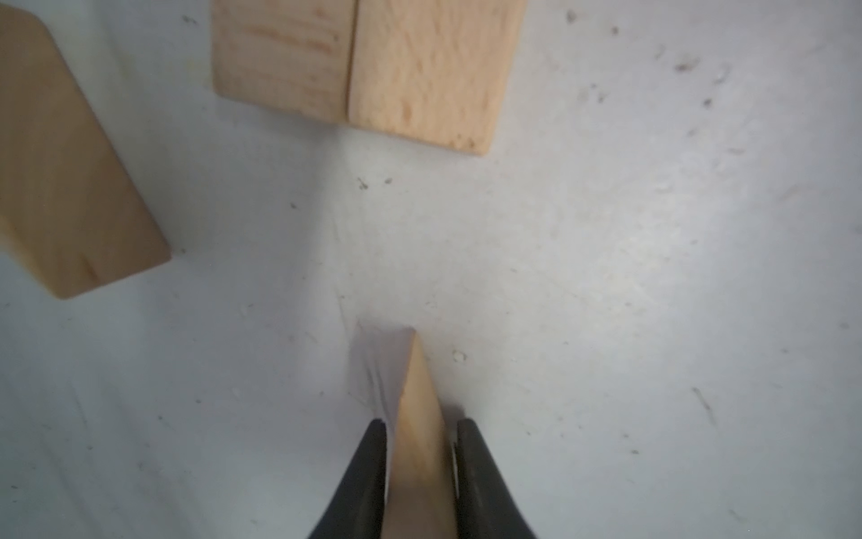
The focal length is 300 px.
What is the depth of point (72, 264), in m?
0.07
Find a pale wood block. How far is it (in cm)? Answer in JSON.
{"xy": [432, 51], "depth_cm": 5.4}
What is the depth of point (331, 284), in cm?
8.9
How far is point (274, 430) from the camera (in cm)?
11.3
